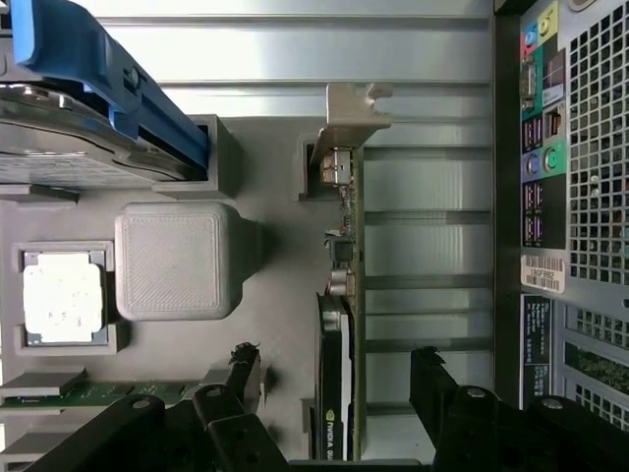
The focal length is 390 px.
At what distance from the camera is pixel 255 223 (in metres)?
0.22

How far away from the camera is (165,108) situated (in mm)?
135

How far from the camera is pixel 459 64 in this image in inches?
9.27

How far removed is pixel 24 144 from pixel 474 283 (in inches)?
9.08

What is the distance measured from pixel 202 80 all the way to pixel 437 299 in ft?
0.65

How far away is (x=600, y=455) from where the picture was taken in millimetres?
77

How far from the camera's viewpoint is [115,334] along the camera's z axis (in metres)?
0.22

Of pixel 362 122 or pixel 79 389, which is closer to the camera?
pixel 362 122

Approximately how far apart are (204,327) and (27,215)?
125mm

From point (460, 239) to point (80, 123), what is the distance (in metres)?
0.21

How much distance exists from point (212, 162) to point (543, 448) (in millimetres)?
168

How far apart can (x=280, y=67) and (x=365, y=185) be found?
0.09 meters

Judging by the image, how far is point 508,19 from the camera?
0.22 metres

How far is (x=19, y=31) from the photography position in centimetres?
7.1

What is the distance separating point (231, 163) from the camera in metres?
0.22

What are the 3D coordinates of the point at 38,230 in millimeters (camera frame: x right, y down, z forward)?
(-164, -6, 228)

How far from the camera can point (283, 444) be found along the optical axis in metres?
0.24

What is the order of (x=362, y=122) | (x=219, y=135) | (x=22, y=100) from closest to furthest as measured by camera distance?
(x=22, y=100)
(x=362, y=122)
(x=219, y=135)

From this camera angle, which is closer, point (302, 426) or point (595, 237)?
point (595, 237)

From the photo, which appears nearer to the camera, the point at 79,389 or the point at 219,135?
the point at 219,135

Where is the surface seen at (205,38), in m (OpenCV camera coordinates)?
(-0.066, -0.123, 0.234)

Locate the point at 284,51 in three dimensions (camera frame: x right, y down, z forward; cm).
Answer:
(-1.8, -11.5, 23.5)

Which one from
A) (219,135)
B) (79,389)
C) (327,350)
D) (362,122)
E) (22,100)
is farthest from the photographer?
(79,389)
